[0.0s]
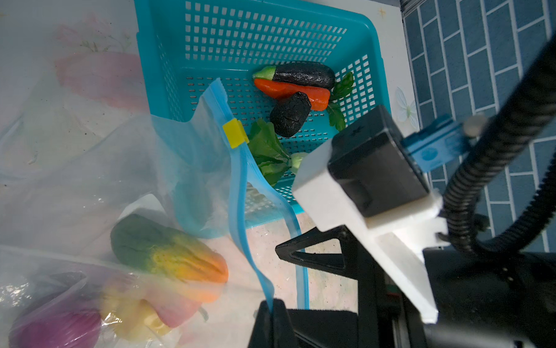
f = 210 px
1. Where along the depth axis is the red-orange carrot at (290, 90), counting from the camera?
35.1 cm.
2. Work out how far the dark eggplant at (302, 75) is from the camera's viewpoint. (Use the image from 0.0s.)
36.6 cm.
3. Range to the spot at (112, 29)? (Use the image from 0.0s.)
28.8 cm.
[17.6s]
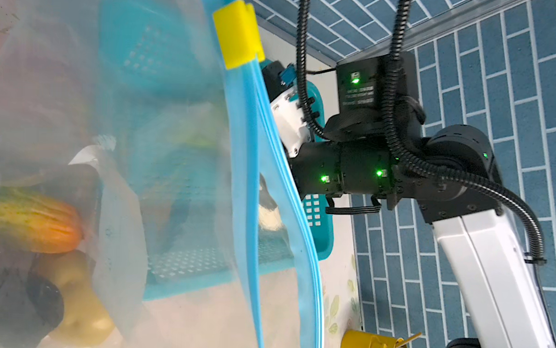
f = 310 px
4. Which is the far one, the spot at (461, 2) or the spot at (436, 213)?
The spot at (461, 2).
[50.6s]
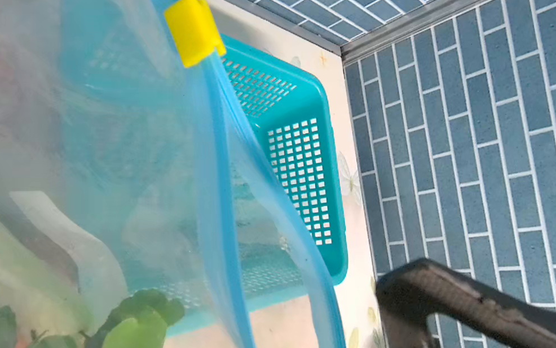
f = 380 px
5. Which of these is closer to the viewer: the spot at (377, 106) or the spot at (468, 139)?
The spot at (468, 139).
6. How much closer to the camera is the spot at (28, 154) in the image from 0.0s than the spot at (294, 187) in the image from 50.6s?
31.5 cm.
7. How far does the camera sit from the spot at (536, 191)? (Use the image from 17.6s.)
63.3 cm.
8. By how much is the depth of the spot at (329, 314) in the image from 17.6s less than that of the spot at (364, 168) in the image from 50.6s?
22.9 cm.
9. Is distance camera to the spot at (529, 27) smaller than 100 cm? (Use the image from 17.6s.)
Yes.
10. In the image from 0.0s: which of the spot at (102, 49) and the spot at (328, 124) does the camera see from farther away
The spot at (328, 124).
